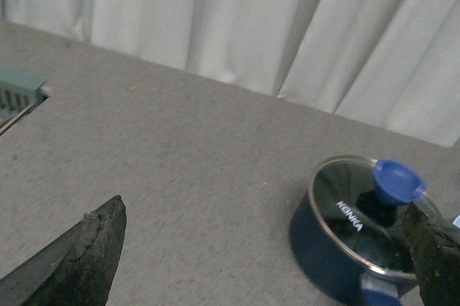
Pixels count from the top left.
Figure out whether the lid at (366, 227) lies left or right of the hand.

right

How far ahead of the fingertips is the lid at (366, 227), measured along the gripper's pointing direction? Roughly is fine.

18 centimetres

